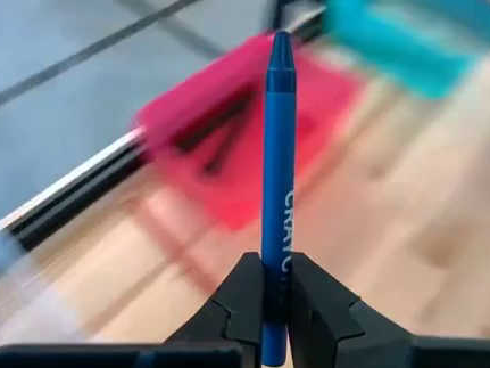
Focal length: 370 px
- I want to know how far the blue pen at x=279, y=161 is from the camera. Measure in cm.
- Close to 8.8 cm.
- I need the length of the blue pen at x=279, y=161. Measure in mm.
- 83 mm.
